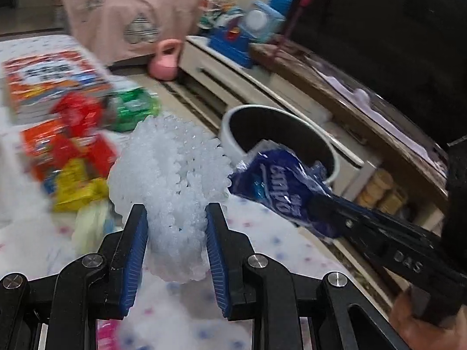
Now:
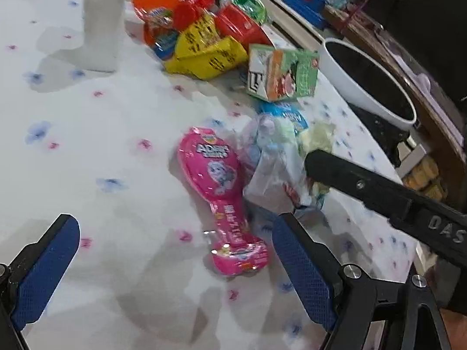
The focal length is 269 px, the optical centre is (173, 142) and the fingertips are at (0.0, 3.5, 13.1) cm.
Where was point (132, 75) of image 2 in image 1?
[24, 222]
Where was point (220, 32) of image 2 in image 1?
[92, 168]
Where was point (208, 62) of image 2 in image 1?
[81, 202]
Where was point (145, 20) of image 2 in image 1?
[32, 156]
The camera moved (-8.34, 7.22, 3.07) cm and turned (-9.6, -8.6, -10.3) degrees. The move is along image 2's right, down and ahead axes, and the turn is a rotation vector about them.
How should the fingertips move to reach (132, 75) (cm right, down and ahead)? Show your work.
Same point in image 1: (24, 222)
Lens distortion: too large to triangulate
Depth ~ 22.7 cm
Right of the camera ~ -3.6 cm
Down from the camera ~ -5.9 cm
From the fingertips = (right, down, depth) - fingertips = (-3.6, -5.9, 22.7) - (0.0, 3.5, 13.1) = (-3.6, -9.4, 9.6) cm
Would closing now pinch that exact spot? no
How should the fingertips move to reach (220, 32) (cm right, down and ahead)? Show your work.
Same point in image 1: (92, 168)
Lens distortion: too large to triangulate
Depth ~ 23.3 cm
Right of the camera ~ 4.4 cm
Down from the camera ~ -10.2 cm
From the fingertips = (right, down, depth) - fingertips = (4.4, -10.2, 23.3) - (0.0, 3.5, 13.1) = (4.4, -13.7, 10.2) cm
Would closing now pinch that exact spot? no
